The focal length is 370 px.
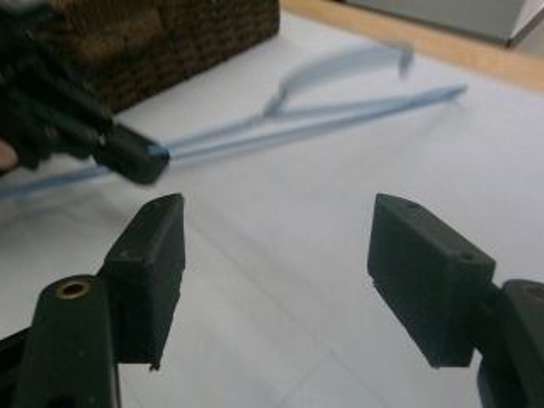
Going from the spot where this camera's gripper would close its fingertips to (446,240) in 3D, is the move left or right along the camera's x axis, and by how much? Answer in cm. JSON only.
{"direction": "right", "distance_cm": 3.6}

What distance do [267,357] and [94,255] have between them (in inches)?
5.49

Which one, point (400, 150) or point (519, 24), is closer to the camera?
point (400, 150)

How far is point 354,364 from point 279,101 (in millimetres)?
245

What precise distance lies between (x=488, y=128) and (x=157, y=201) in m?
0.301

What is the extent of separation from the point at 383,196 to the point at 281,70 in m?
0.319

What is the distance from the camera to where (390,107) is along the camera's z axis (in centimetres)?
33.8

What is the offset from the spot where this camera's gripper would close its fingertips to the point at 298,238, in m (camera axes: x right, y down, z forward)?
(0.017, 0.017, 0.138)

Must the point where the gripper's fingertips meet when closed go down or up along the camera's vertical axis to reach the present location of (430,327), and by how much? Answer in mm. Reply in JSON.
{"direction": "down", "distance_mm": 20}

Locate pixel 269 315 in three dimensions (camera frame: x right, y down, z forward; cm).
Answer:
(-0.2, 6.5, 21.6)

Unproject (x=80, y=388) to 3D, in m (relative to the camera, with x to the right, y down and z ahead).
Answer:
(-0.025, 0.024, 0.046)

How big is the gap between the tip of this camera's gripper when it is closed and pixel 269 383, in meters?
0.118

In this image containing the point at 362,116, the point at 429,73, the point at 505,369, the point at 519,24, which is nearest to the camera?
the point at 505,369

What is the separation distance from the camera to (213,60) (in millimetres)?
398

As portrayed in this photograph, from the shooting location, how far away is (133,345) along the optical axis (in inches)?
2.91

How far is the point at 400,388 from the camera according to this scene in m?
0.188

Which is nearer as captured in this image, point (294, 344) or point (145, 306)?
point (145, 306)

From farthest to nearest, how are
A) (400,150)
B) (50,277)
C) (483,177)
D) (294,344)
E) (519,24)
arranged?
(519,24) > (400,150) > (483,177) > (50,277) > (294,344)

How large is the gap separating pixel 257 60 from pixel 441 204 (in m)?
0.252

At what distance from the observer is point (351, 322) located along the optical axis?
0.212 metres

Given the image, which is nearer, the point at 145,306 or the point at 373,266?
the point at 145,306

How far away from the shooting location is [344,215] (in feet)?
0.859

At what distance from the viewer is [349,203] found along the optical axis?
0.268 m

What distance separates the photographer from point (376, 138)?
31.2 centimetres

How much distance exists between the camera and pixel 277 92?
1.196 ft

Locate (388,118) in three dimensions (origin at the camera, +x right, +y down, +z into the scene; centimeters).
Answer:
(10.0, -7.5, 32.8)

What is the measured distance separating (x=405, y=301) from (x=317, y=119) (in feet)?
0.861
